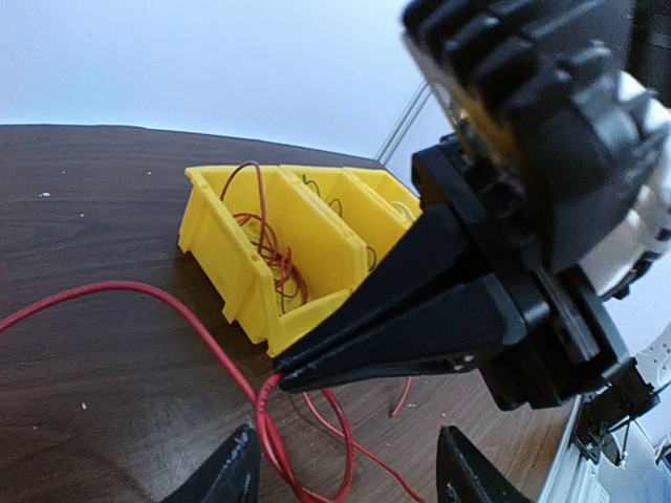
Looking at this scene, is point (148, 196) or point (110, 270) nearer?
point (110, 270)

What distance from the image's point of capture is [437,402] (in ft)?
1.12

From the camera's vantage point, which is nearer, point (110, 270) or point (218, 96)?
point (110, 270)

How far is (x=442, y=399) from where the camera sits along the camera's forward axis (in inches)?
13.77

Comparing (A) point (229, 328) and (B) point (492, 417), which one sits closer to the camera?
(A) point (229, 328)

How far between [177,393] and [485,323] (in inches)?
8.62

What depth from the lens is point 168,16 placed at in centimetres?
38.2

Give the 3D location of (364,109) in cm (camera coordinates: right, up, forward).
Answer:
(4.6, 35.4, 76.9)

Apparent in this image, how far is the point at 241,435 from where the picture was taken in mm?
83

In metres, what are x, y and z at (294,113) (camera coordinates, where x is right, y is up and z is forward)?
(-0.101, 0.298, 0.664)

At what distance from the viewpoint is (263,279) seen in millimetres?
246

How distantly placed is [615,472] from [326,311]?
0.54 m

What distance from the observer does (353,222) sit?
0.47m

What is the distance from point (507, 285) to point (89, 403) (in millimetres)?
247

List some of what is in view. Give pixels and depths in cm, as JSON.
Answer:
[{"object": "yellow bins", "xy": [314, 247], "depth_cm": 36.1}]

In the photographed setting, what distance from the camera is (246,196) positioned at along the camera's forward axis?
0.37 metres

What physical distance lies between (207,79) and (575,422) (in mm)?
810

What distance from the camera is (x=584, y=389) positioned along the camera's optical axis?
0.08 meters
